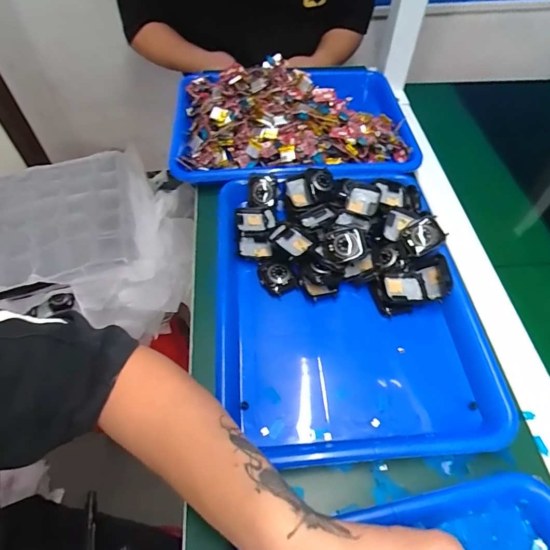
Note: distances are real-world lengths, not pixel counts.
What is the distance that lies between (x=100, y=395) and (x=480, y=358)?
332 mm

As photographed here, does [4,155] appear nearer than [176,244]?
No

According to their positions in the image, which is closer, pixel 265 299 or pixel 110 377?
pixel 110 377

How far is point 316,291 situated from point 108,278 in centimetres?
36.2

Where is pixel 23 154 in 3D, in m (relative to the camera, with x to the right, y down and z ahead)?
(-0.721, -0.345, 1.125)

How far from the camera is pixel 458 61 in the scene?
1.155 meters

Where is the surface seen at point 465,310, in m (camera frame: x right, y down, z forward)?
(0.186, 0.035, 0.384)

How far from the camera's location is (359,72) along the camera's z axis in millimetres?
640

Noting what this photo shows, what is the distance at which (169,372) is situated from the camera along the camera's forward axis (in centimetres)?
32.2

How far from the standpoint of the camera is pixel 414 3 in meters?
0.547

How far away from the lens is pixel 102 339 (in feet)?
1.063

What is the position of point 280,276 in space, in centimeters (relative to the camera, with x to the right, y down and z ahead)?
(0.6, 0.1, 42.3)

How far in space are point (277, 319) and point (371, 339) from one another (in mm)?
98

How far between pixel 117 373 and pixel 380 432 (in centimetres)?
22.6

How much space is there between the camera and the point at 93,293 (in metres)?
0.612

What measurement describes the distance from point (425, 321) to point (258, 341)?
16.9cm

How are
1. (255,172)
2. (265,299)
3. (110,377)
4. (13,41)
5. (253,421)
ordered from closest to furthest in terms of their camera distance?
(110,377) < (253,421) < (265,299) < (255,172) < (13,41)

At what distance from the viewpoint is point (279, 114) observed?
0.517 metres

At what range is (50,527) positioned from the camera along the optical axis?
45.7cm

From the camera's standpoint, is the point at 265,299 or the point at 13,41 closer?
the point at 265,299

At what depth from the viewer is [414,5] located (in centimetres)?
54.9

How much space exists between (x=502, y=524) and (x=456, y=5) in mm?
1100

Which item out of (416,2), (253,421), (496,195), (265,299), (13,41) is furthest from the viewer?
(13,41)
